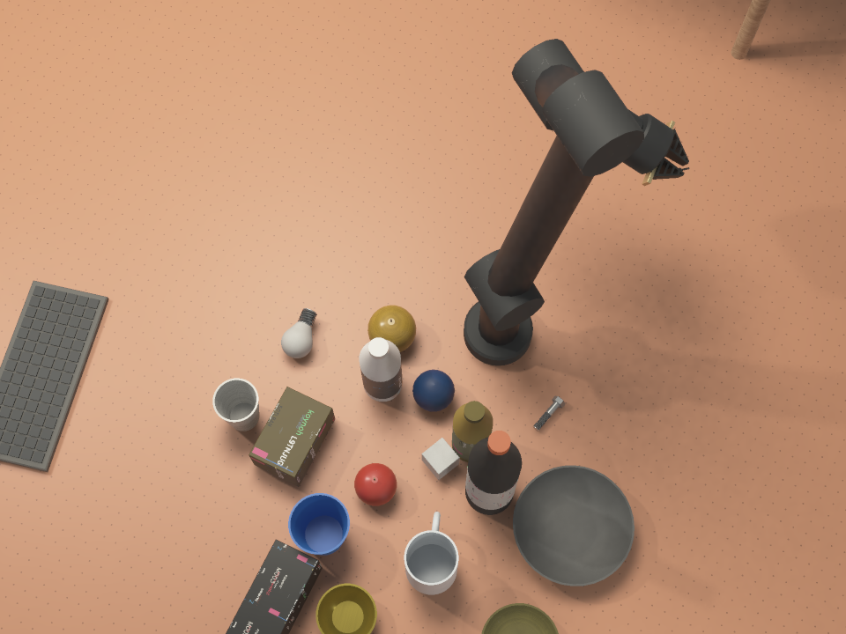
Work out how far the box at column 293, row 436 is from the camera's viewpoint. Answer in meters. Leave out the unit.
1.86
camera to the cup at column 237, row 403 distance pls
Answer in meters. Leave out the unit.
1.94
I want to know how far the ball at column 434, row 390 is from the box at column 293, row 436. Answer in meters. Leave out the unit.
0.23
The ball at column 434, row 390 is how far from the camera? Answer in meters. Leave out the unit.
1.88
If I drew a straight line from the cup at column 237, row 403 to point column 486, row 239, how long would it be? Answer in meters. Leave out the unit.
0.50
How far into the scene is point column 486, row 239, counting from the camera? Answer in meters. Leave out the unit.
2.05
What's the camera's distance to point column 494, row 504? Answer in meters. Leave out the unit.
1.81
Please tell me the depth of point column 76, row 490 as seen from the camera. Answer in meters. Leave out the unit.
1.90
